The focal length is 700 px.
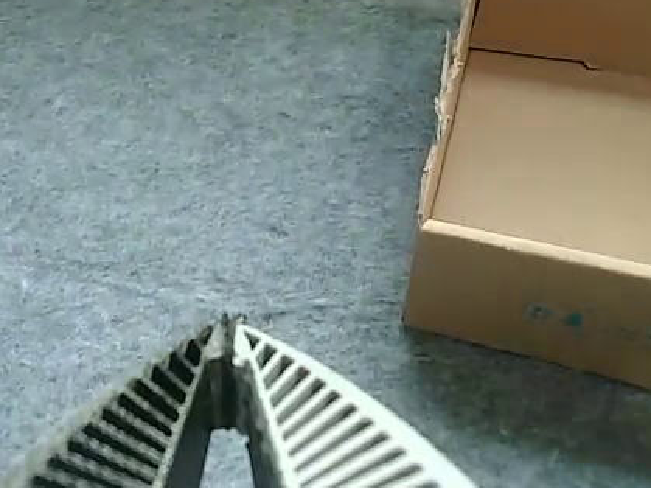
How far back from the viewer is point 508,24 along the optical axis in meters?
0.30

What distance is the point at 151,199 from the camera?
0.26m

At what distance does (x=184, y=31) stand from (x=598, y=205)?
19.8 cm

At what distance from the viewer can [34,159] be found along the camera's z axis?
0.27 metres

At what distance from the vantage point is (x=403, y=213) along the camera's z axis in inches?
10.14

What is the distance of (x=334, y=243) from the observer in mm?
249

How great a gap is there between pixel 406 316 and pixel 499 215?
5.8cm

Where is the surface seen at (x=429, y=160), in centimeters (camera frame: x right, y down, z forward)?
(2.9, -2.4, 20.0)

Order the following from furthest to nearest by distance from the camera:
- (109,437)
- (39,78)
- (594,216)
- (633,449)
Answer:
(39,78) > (594,216) > (633,449) > (109,437)

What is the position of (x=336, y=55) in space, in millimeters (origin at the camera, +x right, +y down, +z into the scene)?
(5, -85, 315)

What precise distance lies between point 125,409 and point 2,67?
0.26 metres

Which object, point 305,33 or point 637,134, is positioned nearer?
point 637,134

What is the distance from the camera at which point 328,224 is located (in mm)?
254

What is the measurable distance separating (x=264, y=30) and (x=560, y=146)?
0.14 m

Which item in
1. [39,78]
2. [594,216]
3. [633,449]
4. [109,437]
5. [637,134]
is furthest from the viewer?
[39,78]

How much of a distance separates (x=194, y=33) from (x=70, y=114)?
0.07 metres

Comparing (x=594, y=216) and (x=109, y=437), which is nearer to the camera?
(x=109, y=437)

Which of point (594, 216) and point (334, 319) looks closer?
point (334, 319)

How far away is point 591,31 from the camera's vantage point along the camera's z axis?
291 mm

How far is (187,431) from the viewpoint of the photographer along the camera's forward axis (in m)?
0.10

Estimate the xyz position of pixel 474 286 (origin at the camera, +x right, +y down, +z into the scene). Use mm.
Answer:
(41, 12, 199)

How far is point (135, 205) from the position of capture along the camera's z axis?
25.9 cm

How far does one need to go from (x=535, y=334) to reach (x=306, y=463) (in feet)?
0.44
